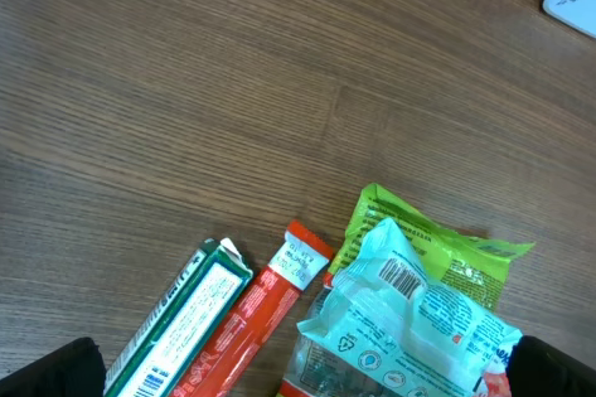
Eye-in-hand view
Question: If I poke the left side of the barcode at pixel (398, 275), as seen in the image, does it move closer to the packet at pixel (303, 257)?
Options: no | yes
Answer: no

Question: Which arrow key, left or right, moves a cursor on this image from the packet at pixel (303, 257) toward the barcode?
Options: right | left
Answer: right

